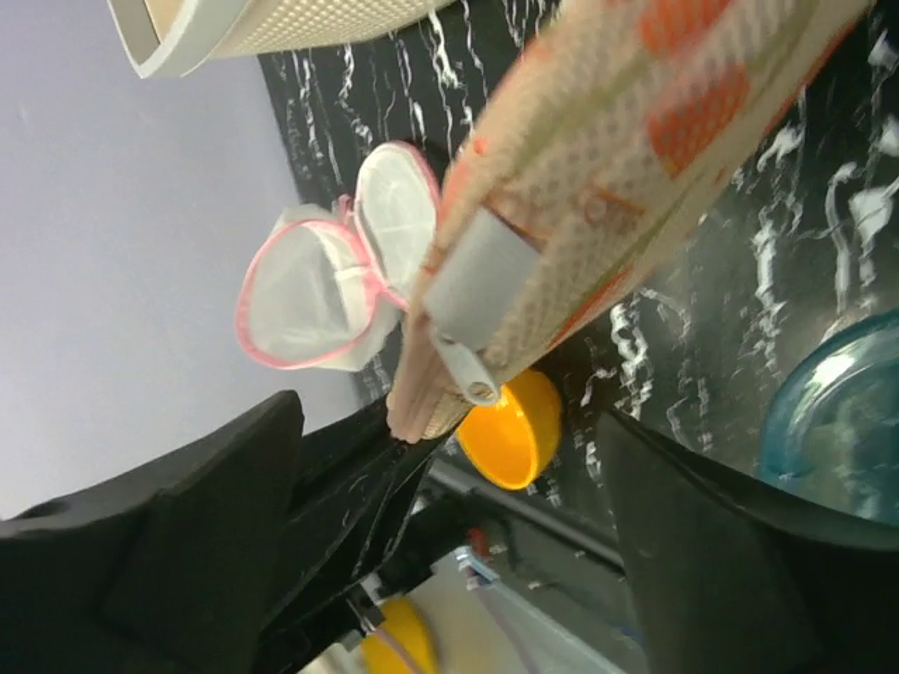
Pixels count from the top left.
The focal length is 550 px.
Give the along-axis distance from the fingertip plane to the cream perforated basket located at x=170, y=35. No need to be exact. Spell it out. Two hundred fifty-one millimetres.
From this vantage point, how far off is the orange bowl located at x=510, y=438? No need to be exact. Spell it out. Four hundred seventy-eight millimetres.
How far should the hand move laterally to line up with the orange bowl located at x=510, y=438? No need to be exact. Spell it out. Fifty-one millimetres to the right.
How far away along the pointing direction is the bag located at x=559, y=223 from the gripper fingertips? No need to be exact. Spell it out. Thirteen millimetres.
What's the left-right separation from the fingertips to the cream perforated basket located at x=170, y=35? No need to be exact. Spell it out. One hundred fifty-eight millimetres to the left.
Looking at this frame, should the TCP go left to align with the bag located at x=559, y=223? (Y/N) N.
